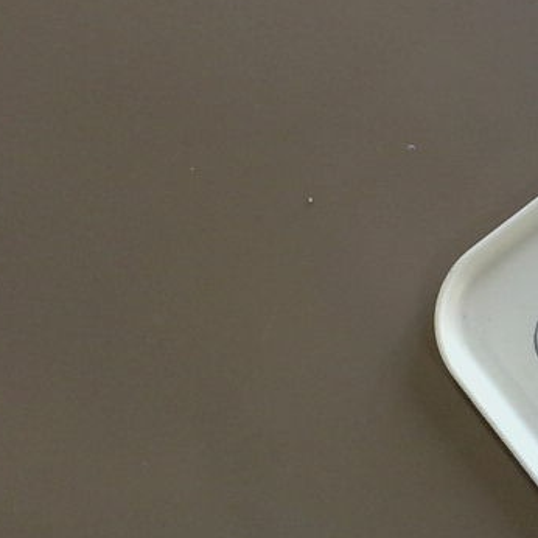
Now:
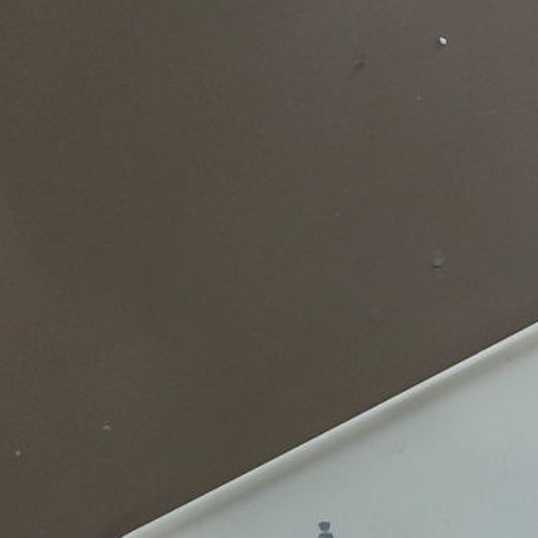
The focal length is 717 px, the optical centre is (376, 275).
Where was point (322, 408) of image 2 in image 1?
out of view
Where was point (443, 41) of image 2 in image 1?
out of view
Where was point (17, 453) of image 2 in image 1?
[311, 198]
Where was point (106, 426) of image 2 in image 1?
[412, 141]
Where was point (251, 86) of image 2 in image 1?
out of view
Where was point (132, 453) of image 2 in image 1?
[449, 165]
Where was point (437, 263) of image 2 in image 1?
out of view
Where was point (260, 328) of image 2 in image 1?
out of view
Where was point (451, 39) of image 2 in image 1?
out of view
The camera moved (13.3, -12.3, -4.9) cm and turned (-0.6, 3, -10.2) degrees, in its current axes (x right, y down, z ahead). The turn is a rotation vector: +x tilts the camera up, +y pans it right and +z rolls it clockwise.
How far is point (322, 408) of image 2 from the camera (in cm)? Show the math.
In image 1: out of view, so can't triangulate
Estimated depth ≈ 32.1 cm
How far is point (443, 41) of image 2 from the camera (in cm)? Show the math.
In image 1: out of view, so can't triangulate
Estimated depth ≈ 31.3 cm
